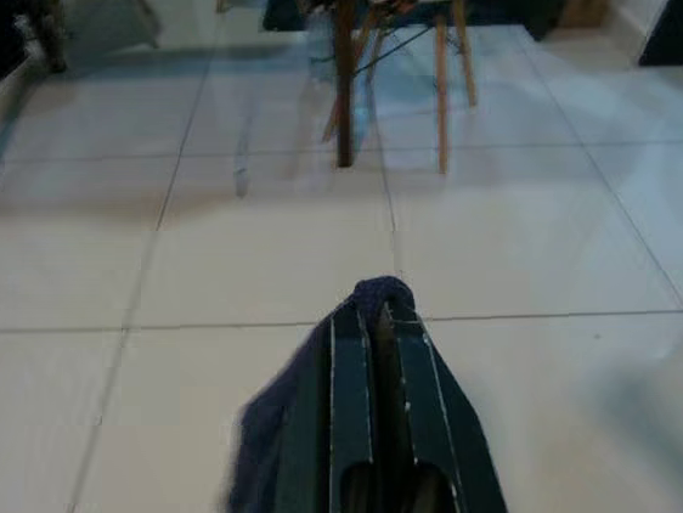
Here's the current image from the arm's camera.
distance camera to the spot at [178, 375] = 36.0 inches
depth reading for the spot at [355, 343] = 3.4 inches
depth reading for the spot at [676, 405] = 33.9 inches
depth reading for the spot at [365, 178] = 49.1 inches
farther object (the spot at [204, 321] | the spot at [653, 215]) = The spot at [653, 215]
